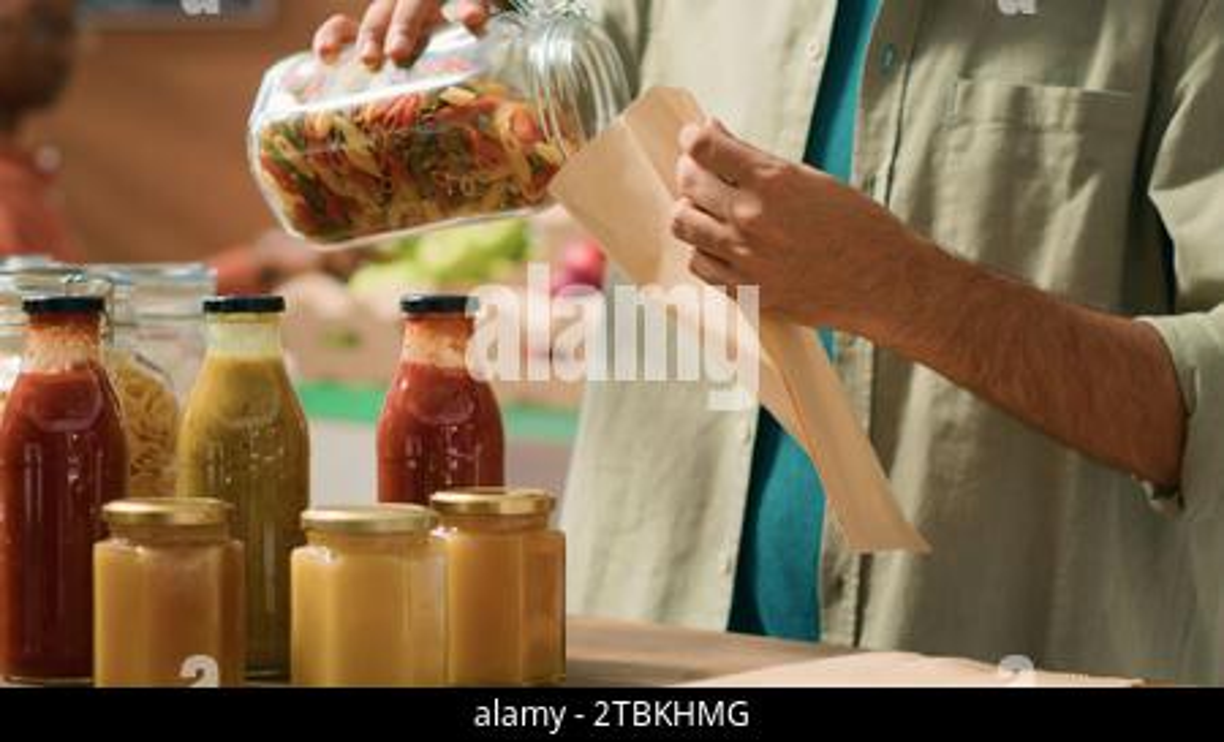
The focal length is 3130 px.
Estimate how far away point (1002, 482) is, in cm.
196.1
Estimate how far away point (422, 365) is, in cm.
167.7
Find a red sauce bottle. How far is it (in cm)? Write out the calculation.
Pixel: (439, 409)
Opposite edges: (428, 504), (442, 297)
Size in the image = √((442 - 428)² + (504 - 297)²) = 207 px
Physical size ≈ 11.1 cm
Depth = focal length · physical size / size in the image = 3130 · 11.1 / 207 = 167.8 cm
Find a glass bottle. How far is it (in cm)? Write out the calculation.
Pixel: (251, 457)
Opposite edges: (235, 297), (273, 675)
Size in the image = √((273 - 235)² + (675 - 297)²) = 380 px
Physical size ≈ 20.1 cm
Depth = focal length · physical size / size in the image = 3130 · 20.1 / 380 = 165.6 cm
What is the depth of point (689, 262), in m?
1.738
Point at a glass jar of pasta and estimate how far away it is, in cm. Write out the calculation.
Pixel: (140, 398)
Opposite edges: (115, 273), (161, 496)
Size in the image = √((161 - 115)² + (496 - 273)²) = 228 px
Physical size ≈ 12.6 cm
Depth = focal length · physical size / size in the image = 3130 · 12.6 / 228 = 173.0 cm
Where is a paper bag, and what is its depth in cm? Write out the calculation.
Pixel: (782, 349)
Opposite edges: (602, 137), (907, 550)
Size in the image = √((907 - 602)² + (550 - 137)²) = 513 px
Physical size ≈ 28.0 cm
Depth = focal length · physical size / size in the image = 3130 · 28.0 / 513 = 170.8 cm
